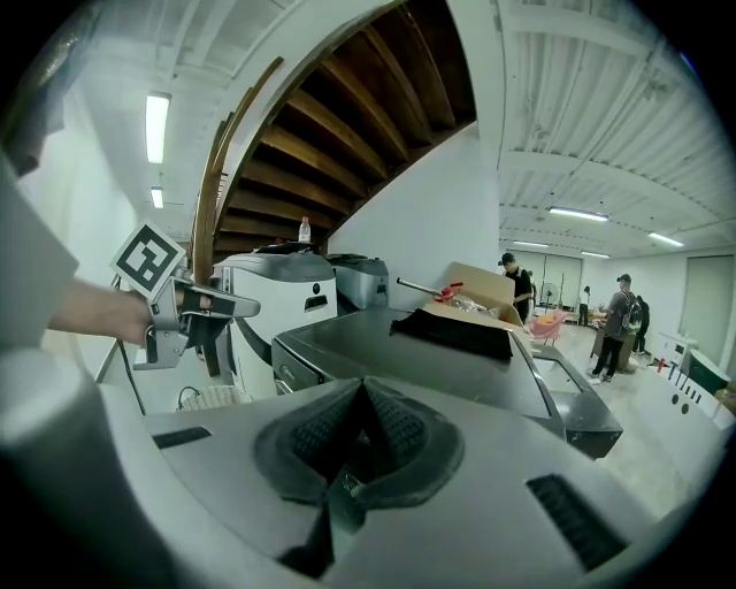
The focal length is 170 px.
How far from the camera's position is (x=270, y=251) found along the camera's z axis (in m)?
0.738

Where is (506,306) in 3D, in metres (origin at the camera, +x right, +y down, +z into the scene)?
(1.055, 0.107, 1.109)

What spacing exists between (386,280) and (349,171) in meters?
1.039

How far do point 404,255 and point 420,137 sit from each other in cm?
111.5

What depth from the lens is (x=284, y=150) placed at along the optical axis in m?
0.870

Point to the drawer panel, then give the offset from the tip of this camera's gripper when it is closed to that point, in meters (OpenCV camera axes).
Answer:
(288,372), offset (-0.170, 0.126, 0.246)

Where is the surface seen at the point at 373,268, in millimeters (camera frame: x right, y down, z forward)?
(48, -182, 1322)

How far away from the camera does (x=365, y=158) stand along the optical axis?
47.40 inches

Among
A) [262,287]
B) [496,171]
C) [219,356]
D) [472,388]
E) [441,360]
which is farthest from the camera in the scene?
[496,171]

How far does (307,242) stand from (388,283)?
867 mm

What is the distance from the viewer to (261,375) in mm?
634

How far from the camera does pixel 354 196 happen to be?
5.421 ft

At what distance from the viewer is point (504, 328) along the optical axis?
537 millimetres

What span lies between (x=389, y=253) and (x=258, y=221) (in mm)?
1321

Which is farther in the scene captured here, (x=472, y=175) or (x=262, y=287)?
(x=472, y=175)

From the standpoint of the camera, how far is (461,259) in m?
1.411

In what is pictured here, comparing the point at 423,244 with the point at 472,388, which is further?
the point at 423,244

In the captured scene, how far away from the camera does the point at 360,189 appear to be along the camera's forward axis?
1568 millimetres
